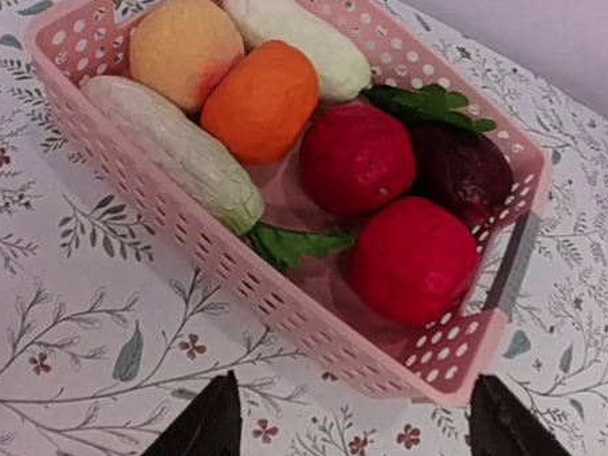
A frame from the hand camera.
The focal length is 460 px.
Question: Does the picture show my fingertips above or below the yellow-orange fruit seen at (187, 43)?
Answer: Below.

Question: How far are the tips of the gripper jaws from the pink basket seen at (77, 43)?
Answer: Approximately 24 cm.

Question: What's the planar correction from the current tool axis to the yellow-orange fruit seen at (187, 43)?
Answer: Left 10 cm, up 5 cm.

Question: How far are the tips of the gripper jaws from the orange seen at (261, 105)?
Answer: Approximately 18 cm.

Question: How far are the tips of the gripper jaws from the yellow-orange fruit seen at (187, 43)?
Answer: Approximately 21 cm.

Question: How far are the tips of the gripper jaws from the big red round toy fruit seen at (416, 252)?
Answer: Approximately 15 cm.

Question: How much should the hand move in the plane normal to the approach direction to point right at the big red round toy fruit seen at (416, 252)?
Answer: Right 3 cm, down 6 cm.

